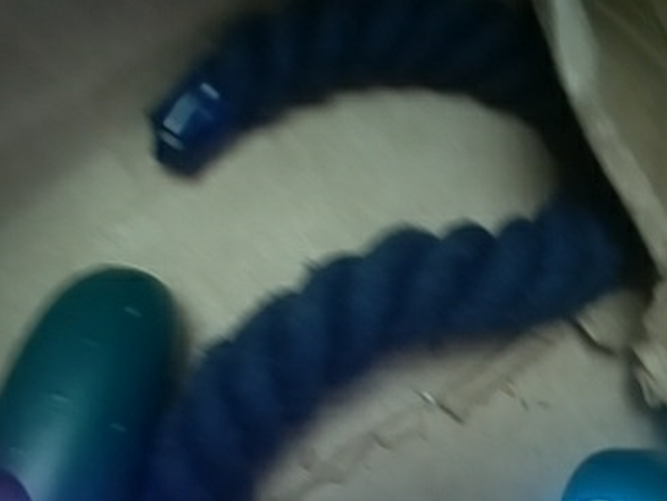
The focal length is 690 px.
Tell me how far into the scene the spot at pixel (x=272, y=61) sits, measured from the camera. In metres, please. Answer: About 0.121 metres from the camera.
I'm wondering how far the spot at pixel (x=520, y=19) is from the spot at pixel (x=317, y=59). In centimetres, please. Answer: 3.8 centimetres
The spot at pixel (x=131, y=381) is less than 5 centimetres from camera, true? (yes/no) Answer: No
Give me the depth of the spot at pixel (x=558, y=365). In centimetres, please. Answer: About 12.2 centimetres from the camera.
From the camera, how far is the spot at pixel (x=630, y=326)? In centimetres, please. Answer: Somewhere near 11.9 centimetres.
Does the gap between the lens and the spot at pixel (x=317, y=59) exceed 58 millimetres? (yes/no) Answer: Yes
